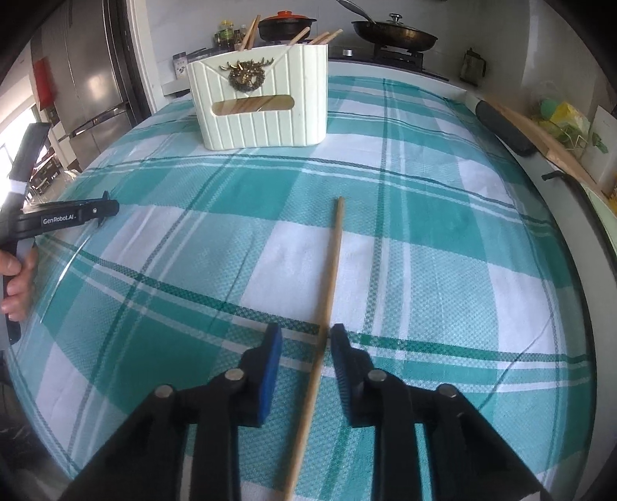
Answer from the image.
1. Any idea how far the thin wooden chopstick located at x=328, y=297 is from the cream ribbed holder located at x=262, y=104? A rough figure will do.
21 centimeters
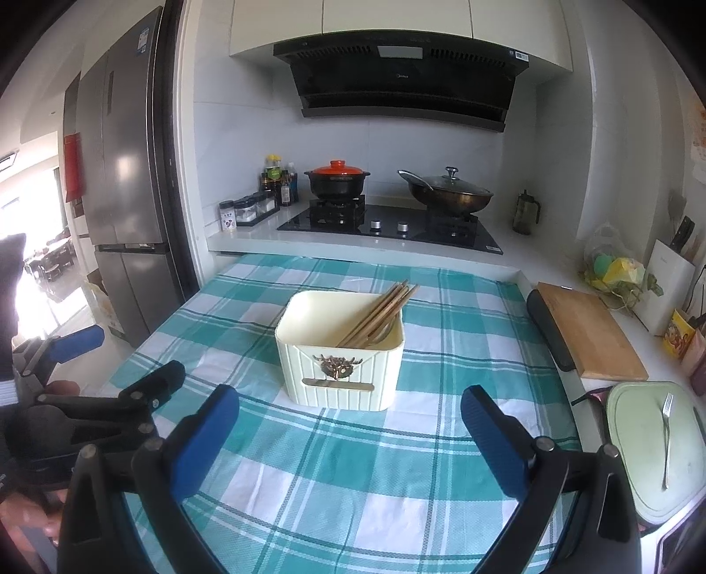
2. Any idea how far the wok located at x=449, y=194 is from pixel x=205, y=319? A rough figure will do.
77 centimeters
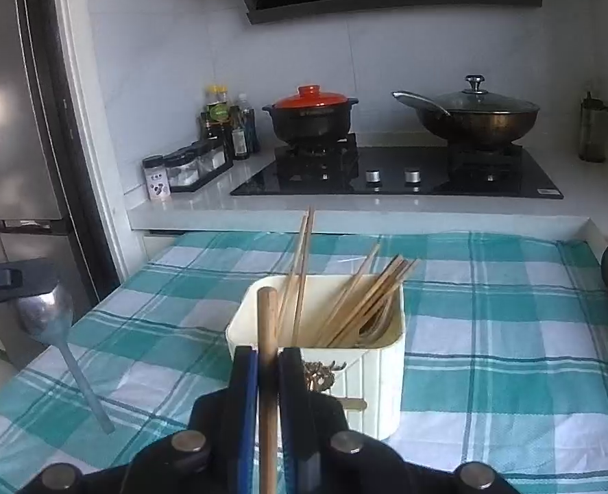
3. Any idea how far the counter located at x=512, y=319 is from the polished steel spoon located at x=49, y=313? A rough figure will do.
54 centimeters
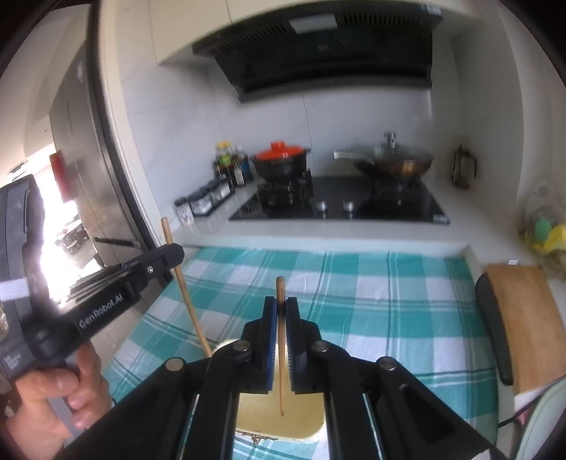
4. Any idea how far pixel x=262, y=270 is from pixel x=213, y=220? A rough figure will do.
34 centimeters
